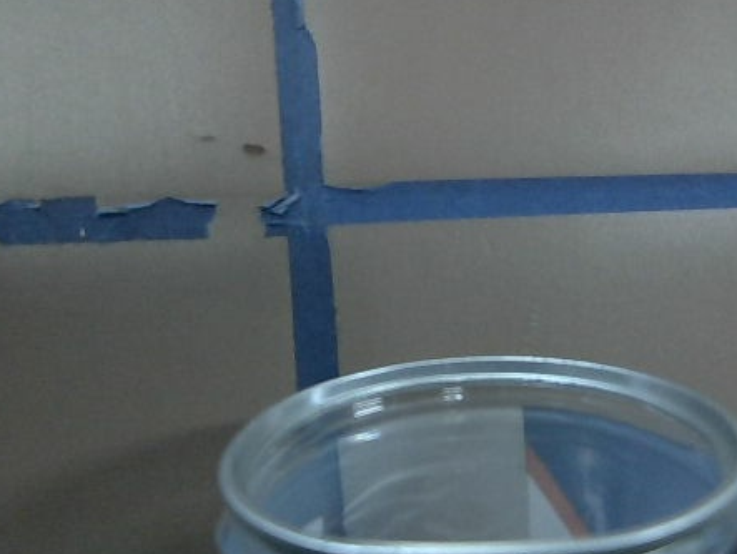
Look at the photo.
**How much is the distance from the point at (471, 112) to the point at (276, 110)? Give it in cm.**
5.0 cm.

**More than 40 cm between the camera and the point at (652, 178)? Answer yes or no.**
No.

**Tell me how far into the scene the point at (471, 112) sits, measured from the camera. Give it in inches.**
7.7 in.

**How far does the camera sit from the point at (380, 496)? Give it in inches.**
6.9 in.

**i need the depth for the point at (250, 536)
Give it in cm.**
13.4 cm.

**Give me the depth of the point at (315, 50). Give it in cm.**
18.8 cm.

